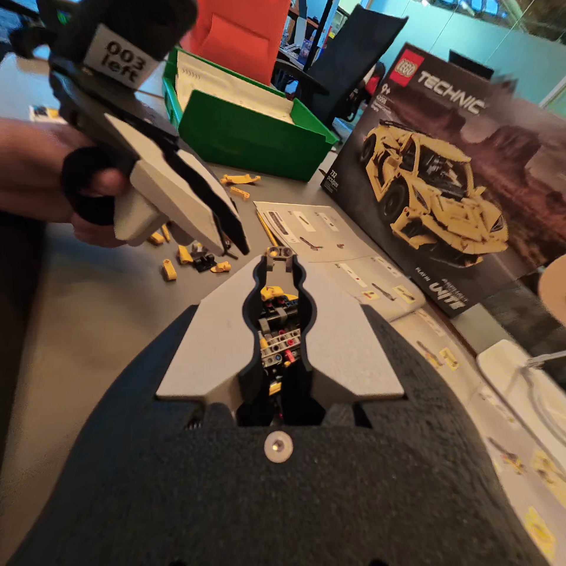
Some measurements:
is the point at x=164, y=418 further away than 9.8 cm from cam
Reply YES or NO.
NO.
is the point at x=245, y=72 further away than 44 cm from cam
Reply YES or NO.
YES.
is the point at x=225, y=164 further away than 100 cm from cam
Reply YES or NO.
NO.
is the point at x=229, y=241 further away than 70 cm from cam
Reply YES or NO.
NO.
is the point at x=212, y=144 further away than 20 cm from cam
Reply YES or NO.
YES.
